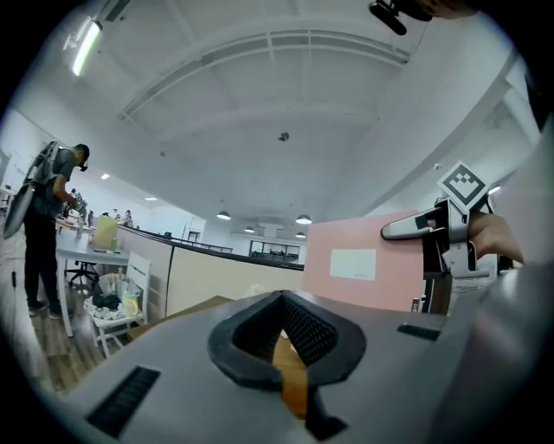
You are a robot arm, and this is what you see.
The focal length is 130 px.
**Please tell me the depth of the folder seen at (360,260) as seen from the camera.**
0.22 meters.

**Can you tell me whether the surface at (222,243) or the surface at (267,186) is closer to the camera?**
The surface at (267,186).

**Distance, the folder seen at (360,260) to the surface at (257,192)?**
5.31 meters.

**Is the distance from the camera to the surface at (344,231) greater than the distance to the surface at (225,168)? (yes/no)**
No.

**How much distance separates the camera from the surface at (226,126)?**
2.41 meters.

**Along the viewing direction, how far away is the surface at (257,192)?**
5.23 meters.

